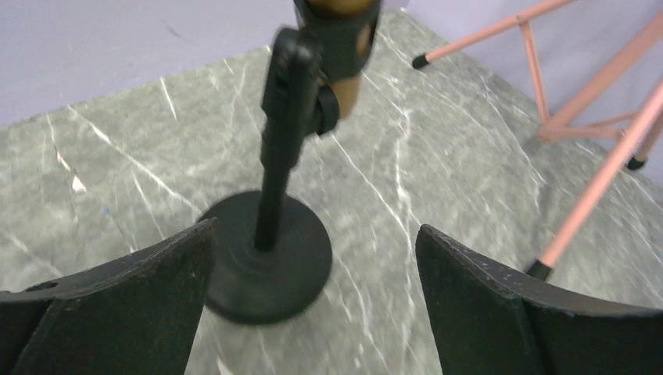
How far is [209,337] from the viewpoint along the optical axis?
0.23m

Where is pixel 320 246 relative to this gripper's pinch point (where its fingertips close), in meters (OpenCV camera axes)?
(-0.002, 0.029, 0.129)

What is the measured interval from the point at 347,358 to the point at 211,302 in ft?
0.35

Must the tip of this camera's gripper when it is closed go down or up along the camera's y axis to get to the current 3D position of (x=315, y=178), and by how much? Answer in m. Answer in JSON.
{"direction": "up", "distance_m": 0.029}

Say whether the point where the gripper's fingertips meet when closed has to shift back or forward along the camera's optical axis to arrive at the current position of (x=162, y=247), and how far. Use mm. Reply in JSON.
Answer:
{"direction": "back", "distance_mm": 42}

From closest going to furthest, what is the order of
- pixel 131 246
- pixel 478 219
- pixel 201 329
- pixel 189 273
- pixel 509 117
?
1. pixel 189 273
2. pixel 201 329
3. pixel 131 246
4. pixel 478 219
5. pixel 509 117

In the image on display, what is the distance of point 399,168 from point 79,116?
32.1 cm

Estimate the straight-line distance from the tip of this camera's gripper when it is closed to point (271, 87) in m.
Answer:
0.07

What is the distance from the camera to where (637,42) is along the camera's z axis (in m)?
0.33

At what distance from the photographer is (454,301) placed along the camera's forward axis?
0.340 feet

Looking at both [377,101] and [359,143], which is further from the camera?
[377,101]

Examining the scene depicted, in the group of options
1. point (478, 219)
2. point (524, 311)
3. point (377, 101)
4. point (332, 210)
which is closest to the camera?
point (524, 311)

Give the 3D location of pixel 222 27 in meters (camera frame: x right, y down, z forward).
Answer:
(-0.126, -0.189, 0.391)

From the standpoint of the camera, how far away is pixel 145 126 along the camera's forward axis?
32.3 cm

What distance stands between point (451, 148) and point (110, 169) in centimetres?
37.0

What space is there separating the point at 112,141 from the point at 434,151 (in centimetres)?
34.4

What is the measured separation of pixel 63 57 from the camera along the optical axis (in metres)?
0.29

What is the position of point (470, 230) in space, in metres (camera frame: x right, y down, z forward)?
(0.146, 0.042, 0.353)

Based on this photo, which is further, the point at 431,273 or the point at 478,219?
the point at 478,219

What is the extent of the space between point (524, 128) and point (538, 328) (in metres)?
0.52

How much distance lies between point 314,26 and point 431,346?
0.812 feet

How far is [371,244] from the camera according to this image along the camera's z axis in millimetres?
311

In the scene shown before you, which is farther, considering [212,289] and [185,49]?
[185,49]

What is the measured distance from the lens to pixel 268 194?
207 mm

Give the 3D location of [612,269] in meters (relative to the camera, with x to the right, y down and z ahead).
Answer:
(0.315, 0.089, 0.372)

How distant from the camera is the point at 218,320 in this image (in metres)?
0.24

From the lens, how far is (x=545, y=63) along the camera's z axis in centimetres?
56.2
